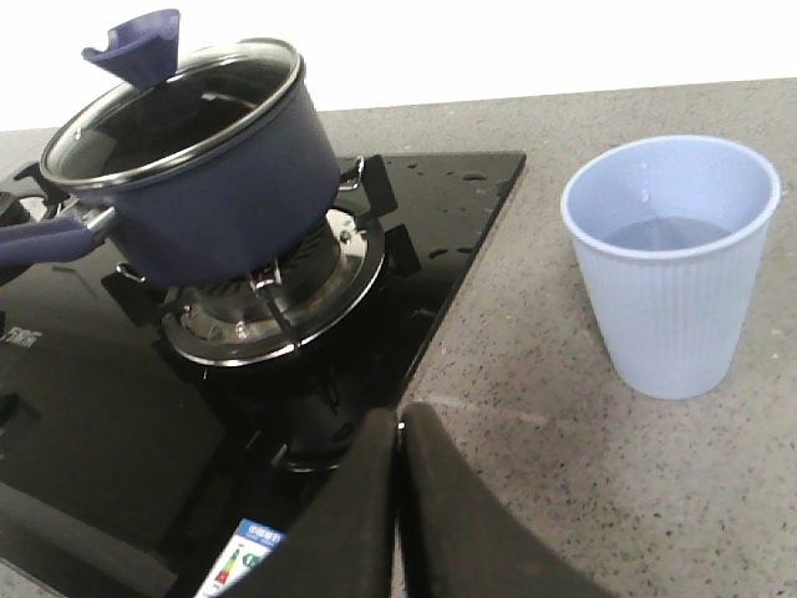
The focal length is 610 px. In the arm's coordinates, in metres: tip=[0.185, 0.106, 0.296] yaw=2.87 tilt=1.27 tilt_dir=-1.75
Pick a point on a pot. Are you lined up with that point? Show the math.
Pot: pixel (218, 175)
Spot straight below the gripper: below the picture
Gap right in the picture: about -0.113 m
Gap up in the picture: about 0.233 m
Picture right, in the arm's axes = (cos(yaw), sin(yaw)) = (cos(2.87), sin(2.87)) = (-0.963, 0.268)
Picture up, in the arm's axes = (-sin(yaw), cos(yaw)) = (-0.268, -0.963)
Move = gap right * picture right + gap up * picture up = -0.113 * (-0.963, 0.268) + 0.233 * (-0.268, -0.963) = (0.046, -0.255) m
Goal = tip + move = (0.185, 0.106) + (0.046, -0.255) = (0.231, -0.149) m
Length of the move = sqrt(0.046^2 + (-0.255)^2) = 0.259 m
Lined up (within 0.02 m)? 0.259 >= 0.02, so no
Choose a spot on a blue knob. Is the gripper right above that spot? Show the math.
Blue knob: pixel (136, 44)
Spot straight below the gripper: below the picture
Gap right in the picture: about -0.138 m
Gap up in the picture: about 0.283 m
Picture right, in the arm's axes = (cos(yaw), sin(yaw)) = (cos(2.87), sin(2.87)) = (-0.963, 0.268)
Picture up, in the arm's axes = (-sin(yaw), cos(yaw)) = (-0.268, -0.963)
Move = gap right * picture right + gap up * picture up = -0.138 * (-0.963, 0.268) + 0.283 * (-0.268, -0.963) = (0.057, -0.310) m
Goal = tip + move = (0.185, 0.106) + (0.057, -0.310) = (0.242, -0.204) m
Length of the move = sqrt(0.057^2 + (-0.310)^2) = 0.315 m
Lined up (within 0.02 m)? 0.315 >= 0.02, so no
